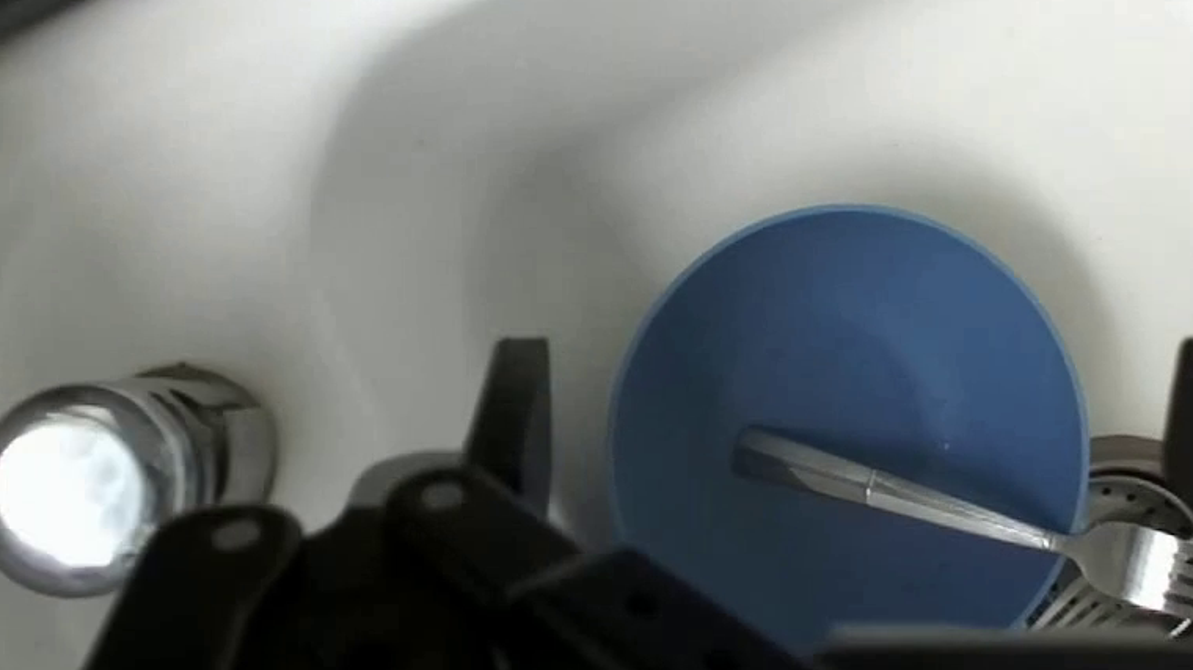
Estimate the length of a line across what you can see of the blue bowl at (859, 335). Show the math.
Actual size: about 17.0 cm
Edges: (610, 450), (1080, 399)
Apparent size = sqrt((1080 - 610)^2 + (450 - 399)^2) = 473 px
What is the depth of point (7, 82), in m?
0.278
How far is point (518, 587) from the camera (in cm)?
9.4
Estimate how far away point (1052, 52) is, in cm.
47.3
